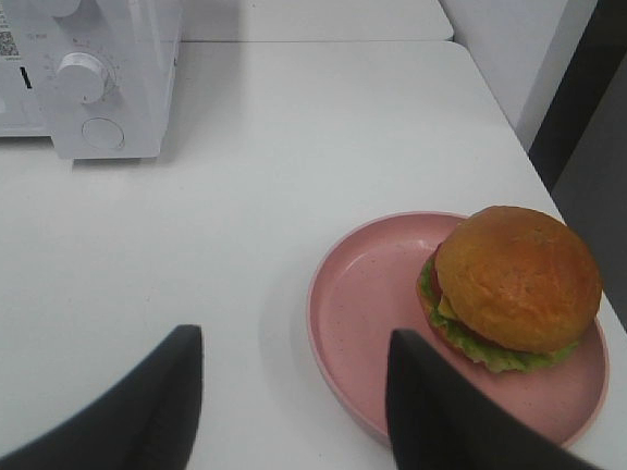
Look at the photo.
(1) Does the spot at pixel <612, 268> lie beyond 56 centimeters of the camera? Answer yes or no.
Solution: Yes.
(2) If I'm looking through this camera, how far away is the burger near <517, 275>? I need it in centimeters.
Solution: ~33.8 centimeters.
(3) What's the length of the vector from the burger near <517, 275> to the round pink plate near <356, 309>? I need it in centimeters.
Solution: ~12.2 centimeters.
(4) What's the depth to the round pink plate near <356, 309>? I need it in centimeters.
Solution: ~41.1 centimeters.
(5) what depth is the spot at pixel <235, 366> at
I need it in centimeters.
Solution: ~38.5 centimeters.
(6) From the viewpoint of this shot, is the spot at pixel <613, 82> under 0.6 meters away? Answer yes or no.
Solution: No.
